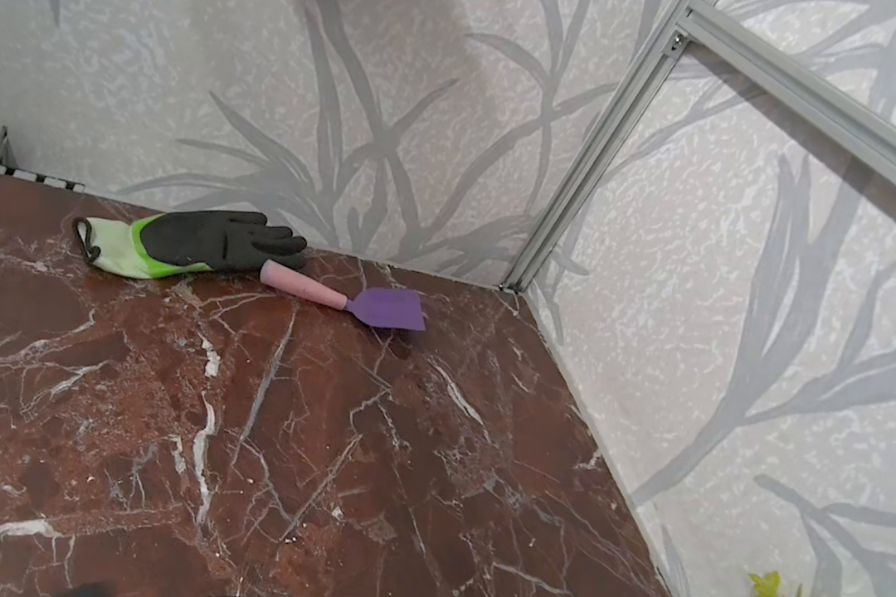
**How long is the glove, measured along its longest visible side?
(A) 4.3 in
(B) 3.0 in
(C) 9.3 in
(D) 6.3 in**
C

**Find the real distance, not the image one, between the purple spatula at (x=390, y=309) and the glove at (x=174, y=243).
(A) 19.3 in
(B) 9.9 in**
B

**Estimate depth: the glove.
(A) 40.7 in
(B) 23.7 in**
B

